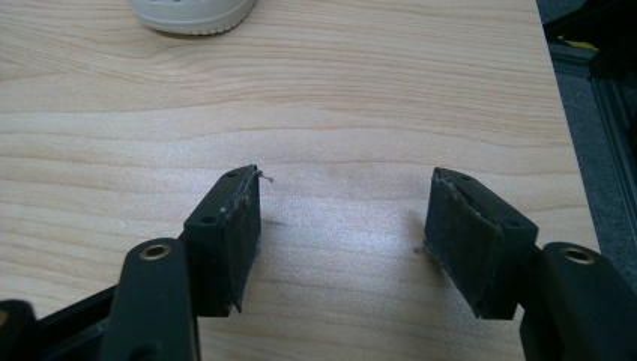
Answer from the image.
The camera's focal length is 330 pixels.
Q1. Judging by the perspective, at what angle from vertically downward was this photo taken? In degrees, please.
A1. 29°

